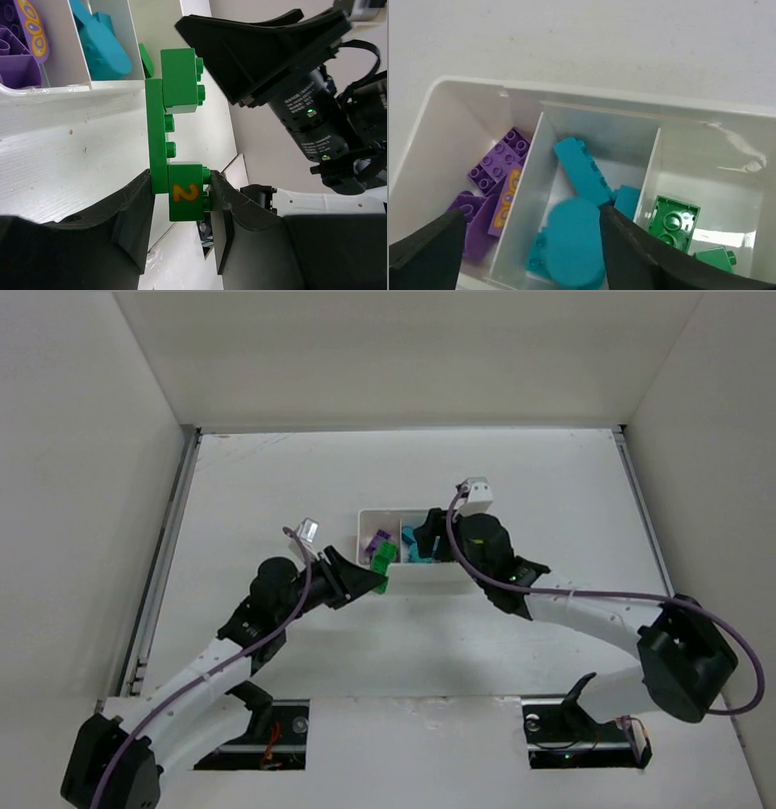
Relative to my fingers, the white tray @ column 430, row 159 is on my left.
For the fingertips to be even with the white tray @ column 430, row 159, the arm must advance 106 millimetres.
